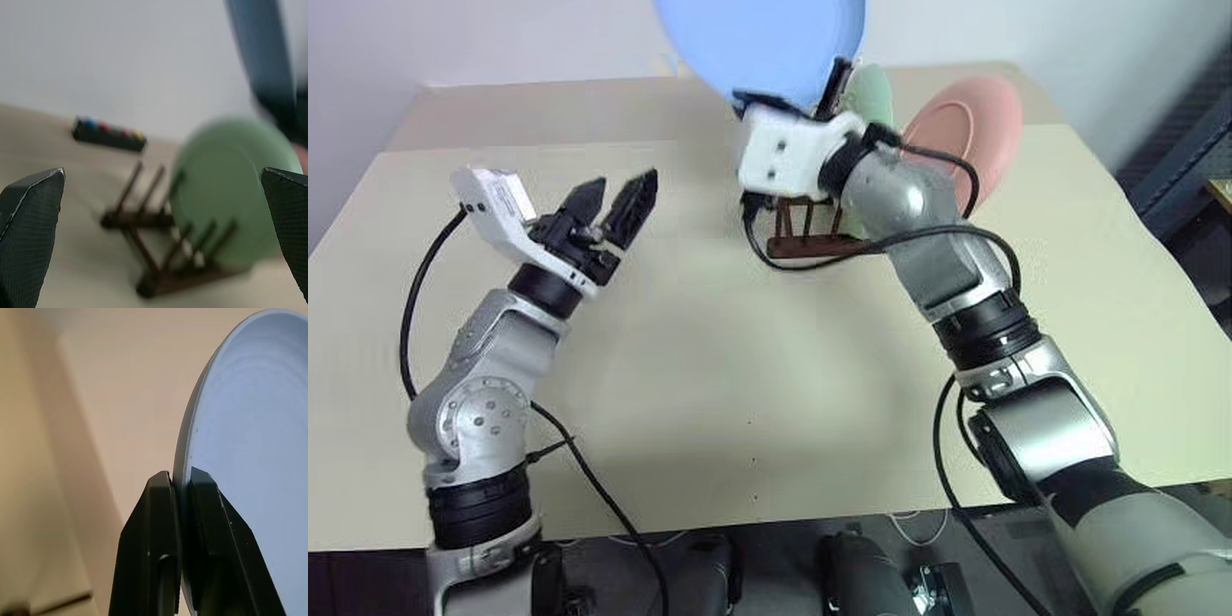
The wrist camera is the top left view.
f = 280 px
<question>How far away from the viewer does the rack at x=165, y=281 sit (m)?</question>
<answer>~0.302 metres</answer>
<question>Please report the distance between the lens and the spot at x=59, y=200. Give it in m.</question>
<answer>~0.097 metres</answer>
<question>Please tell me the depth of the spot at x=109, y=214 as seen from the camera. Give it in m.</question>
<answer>~0.366 metres</answer>
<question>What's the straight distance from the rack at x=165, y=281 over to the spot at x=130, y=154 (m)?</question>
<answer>~0.373 metres</answer>
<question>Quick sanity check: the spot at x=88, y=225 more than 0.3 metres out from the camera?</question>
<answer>yes</answer>
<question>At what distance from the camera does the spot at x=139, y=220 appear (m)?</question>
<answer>~0.389 metres</answer>
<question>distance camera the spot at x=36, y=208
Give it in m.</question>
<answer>~0.075 metres</answer>
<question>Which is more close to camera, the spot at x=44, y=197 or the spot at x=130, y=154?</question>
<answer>the spot at x=44, y=197</answer>
